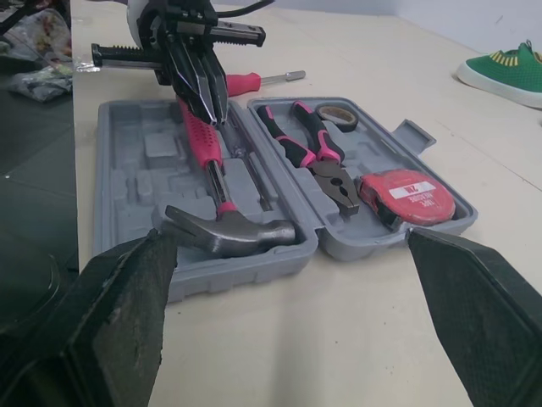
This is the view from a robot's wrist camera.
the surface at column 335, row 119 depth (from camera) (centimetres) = 33.8
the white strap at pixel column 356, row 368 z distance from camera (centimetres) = can't see any white strap
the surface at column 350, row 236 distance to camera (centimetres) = 21.4
